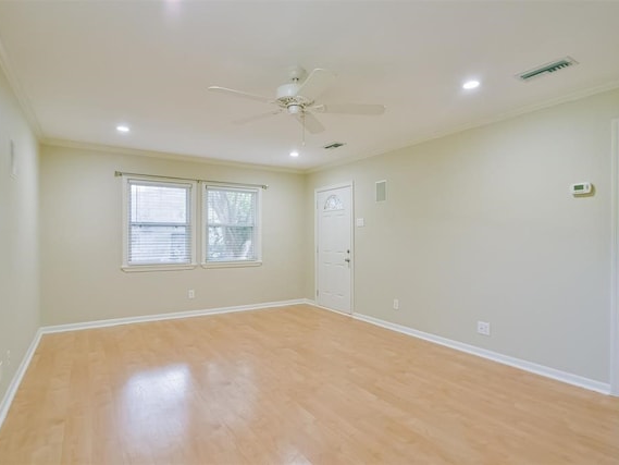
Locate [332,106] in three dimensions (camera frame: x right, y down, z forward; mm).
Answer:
(178, -996, 2745)

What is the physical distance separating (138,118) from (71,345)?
2.73m

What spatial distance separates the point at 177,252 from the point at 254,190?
5.59ft

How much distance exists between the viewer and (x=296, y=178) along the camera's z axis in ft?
21.8

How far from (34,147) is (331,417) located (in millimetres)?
4382

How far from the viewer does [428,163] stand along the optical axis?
4449mm

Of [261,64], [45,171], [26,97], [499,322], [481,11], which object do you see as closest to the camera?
[481,11]

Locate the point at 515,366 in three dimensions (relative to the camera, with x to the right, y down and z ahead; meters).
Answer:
(2.04, 1.33, 3.52)

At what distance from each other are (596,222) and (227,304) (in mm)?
4913

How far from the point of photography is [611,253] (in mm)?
2947

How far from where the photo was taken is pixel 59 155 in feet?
14.9

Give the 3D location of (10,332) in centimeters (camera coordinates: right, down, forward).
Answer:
(-241, 80, 270)

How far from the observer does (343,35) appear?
2.22 m

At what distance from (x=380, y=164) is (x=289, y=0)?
347cm

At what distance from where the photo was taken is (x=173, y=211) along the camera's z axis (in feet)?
17.7

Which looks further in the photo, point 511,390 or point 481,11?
point 511,390

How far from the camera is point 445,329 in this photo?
4.22 meters

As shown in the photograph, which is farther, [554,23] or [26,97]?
[26,97]

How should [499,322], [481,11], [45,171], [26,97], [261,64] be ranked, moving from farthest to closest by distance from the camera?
[45,171], [499,322], [26,97], [261,64], [481,11]

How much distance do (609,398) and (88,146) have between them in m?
6.29

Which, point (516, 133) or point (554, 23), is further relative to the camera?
point (516, 133)

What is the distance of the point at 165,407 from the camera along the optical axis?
257 centimetres

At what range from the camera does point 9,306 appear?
2.68 m
